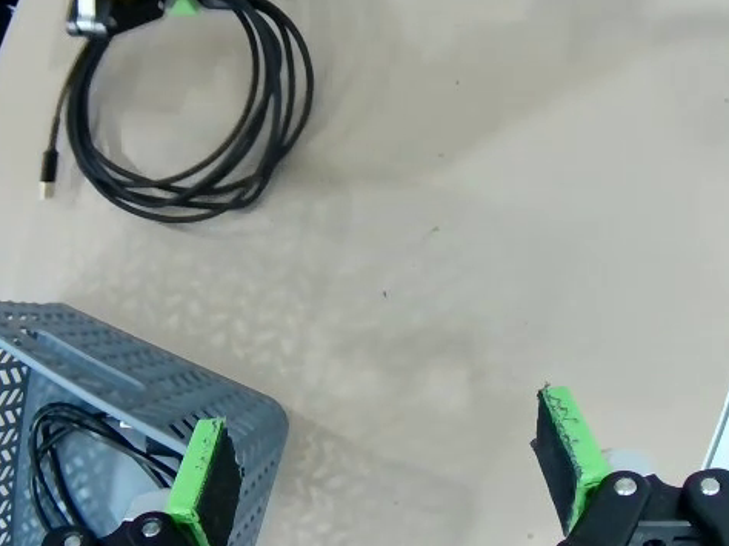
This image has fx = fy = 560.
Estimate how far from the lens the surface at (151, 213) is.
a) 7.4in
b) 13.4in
b
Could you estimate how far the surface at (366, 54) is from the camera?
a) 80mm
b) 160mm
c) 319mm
c
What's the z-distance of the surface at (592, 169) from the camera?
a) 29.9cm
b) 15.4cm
a
